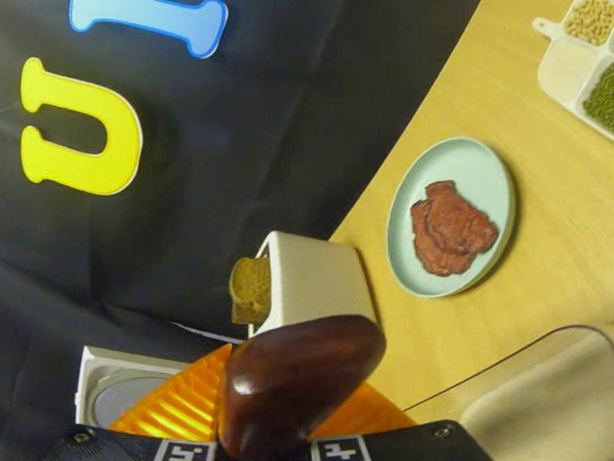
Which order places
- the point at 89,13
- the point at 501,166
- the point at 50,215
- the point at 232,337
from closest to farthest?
1. the point at 501,166
2. the point at 89,13
3. the point at 50,215
4. the point at 232,337

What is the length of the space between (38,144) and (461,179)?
2.581 feet

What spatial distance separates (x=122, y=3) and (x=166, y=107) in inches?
9.08

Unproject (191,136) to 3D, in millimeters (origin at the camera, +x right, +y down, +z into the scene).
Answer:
(-209, -192, 590)

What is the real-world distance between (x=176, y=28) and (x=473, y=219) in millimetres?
526

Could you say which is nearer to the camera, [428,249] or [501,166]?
[501,166]

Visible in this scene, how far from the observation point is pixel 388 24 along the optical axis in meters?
0.44

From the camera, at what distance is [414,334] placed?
0.43 m

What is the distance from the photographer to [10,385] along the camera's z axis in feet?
2.64

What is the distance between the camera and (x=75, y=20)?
396 millimetres

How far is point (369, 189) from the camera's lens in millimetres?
639

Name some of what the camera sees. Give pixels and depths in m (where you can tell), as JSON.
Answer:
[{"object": "dark wooden spoon", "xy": [301, 385], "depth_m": 0.061}, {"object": "white toaster", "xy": [310, 282], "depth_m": 0.481}, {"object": "pale green plate", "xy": [479, 167], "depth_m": 0.377}, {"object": "wooden table", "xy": [592, 233]}]

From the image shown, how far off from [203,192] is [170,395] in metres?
0.62

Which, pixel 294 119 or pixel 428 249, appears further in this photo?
pixel 294 119

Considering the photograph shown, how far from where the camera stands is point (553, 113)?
28.3 cm

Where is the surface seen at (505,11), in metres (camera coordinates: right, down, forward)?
(0.294, -0.324, 0.335)

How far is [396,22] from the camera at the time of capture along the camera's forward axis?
0.44m

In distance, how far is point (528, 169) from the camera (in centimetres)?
31.7
